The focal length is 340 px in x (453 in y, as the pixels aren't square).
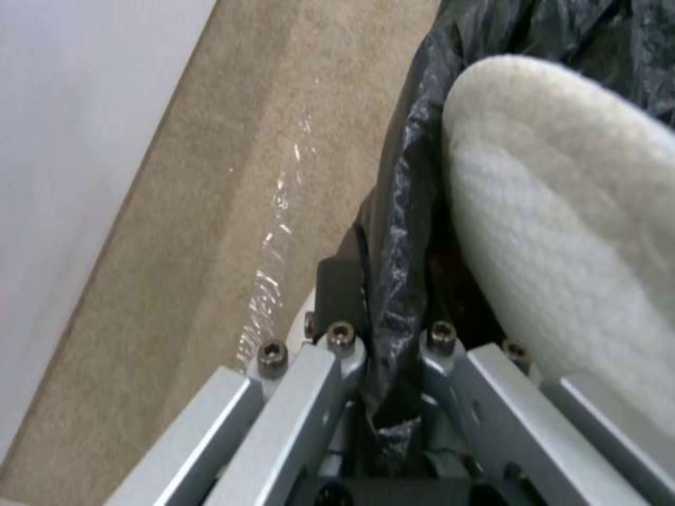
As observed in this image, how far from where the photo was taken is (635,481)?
65mm

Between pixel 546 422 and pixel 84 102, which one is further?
pixel 84 102

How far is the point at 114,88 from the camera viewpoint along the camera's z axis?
41.2 cm

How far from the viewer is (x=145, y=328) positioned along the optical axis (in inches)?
17.31

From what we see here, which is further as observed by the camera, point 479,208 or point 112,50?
point 112,50

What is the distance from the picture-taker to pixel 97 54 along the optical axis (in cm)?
37.5

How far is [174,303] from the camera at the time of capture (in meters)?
0.45

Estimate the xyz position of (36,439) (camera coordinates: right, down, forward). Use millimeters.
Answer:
(-337, 160, 389)

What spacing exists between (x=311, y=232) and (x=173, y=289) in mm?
198

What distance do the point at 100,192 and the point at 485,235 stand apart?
1.528 feet

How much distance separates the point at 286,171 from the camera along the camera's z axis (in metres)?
0.54

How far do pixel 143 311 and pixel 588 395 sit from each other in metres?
0.48

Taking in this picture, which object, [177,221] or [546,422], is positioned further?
[177,221]

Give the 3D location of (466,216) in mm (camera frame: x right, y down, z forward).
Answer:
(47, -9, 123)

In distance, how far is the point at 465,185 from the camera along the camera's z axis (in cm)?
11.9

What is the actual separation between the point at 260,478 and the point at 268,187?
18.90 inches

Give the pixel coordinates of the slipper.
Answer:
[562, 232]

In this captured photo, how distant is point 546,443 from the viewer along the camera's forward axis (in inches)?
2.56
